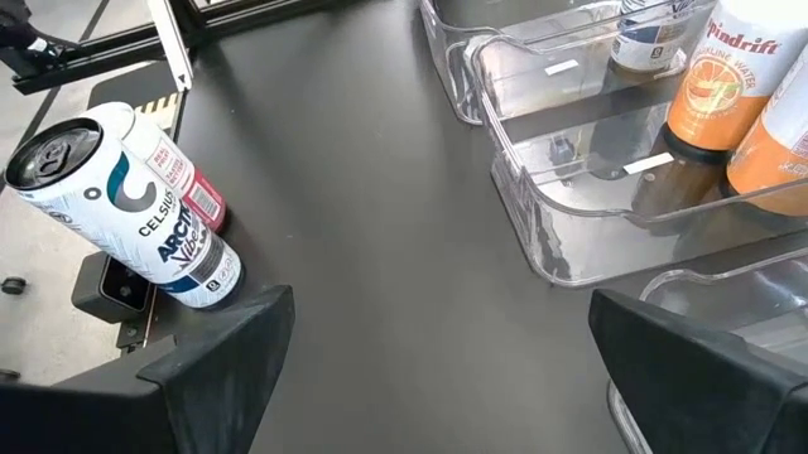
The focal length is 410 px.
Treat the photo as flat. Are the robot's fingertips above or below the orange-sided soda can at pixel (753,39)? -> below
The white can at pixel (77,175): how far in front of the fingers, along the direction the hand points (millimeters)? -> 119 mm
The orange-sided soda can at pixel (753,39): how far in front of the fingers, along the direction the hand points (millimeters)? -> 181 mm
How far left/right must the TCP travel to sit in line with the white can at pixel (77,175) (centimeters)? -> left: 18.7 cm
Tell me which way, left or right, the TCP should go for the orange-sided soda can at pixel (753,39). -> right
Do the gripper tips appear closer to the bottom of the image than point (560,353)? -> no
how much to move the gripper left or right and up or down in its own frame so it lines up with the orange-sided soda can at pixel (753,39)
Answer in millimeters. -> right: 202 mm, up: 77 mm
